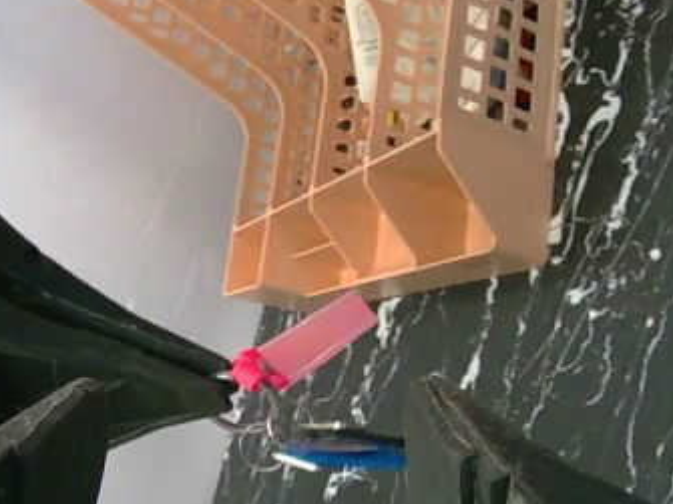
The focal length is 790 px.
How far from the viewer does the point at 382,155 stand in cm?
54.2

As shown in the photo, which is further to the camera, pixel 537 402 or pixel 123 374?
pixel 537 402

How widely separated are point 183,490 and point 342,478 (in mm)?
329

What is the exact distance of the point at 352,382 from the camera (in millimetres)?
663

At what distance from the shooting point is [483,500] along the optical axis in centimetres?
9.4

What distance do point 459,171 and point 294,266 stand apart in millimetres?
239

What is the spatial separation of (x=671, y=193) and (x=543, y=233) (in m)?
0.089

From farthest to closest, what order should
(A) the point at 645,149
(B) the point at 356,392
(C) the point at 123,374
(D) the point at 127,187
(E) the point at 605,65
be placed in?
(D) the point at 127,187, (B) the point at 356,392, (E) the point at 605,65, (A) the point at 645,149, (C) the point at 123,374

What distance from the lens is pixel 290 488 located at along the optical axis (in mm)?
719

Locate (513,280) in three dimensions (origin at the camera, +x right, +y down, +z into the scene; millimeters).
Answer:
(113, 19, 514)

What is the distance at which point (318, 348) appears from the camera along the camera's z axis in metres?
0.280

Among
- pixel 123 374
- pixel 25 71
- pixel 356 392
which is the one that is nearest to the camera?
pixel 123 374

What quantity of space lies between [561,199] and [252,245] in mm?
318

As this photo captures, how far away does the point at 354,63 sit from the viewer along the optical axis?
61.3 centimetres

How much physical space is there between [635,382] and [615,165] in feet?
0.416

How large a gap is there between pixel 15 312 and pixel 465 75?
0.327 m

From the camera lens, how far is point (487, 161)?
479 mm

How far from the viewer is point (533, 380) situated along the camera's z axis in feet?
1.566

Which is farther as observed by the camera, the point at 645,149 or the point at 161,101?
the point at 161,101

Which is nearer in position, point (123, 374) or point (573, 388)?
point (123, 374)

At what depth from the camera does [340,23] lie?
0.639 meters

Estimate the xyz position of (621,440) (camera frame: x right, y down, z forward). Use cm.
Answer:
(14.7, 9.8, 40.9)

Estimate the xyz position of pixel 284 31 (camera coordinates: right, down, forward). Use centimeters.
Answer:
(-4.7, -19.4, 71.0)
